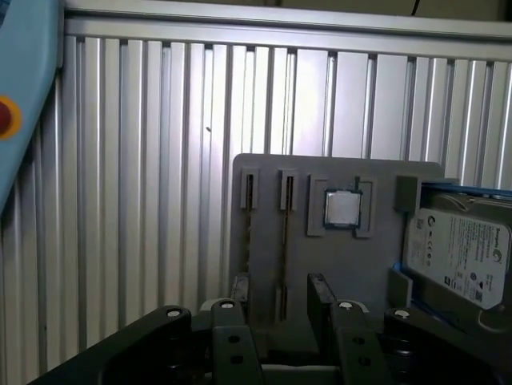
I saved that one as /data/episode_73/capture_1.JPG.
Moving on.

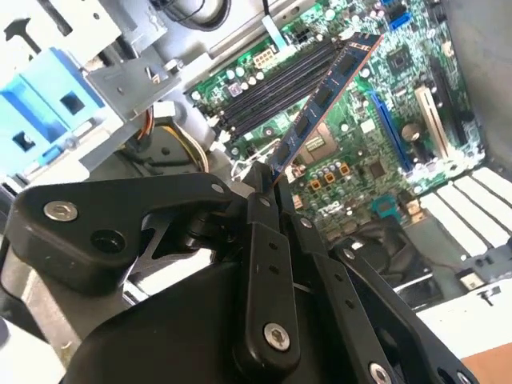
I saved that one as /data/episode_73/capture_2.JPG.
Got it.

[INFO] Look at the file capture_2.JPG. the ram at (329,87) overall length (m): 0.072
